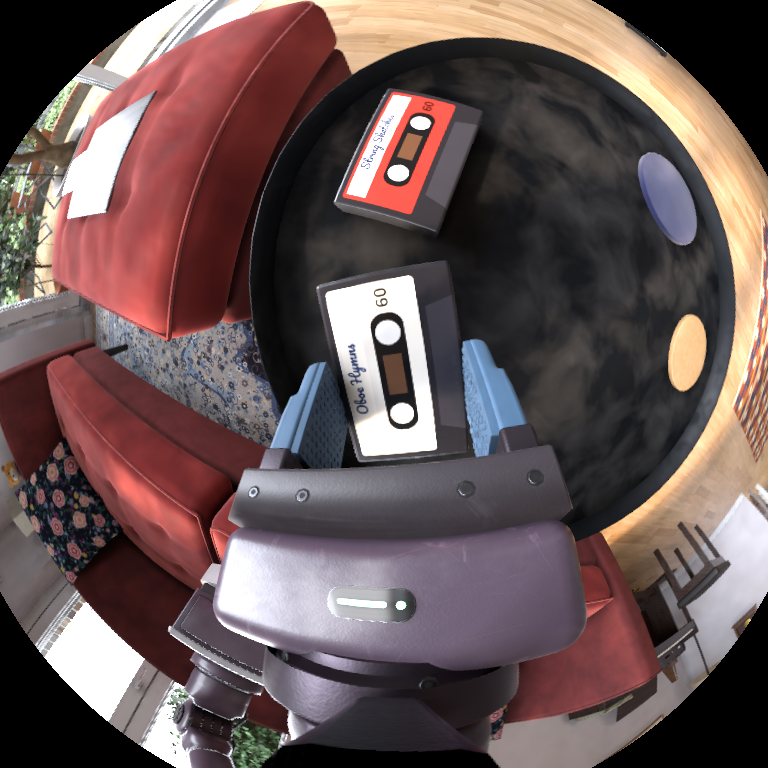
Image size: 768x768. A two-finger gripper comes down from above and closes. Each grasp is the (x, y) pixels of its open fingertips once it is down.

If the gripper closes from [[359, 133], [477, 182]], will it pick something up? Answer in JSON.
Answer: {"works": true}

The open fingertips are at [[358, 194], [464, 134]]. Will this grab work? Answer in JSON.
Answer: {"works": false, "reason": "too_narrow"}

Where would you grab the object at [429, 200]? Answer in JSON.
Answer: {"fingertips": [[351, 147], [477, 181]]}

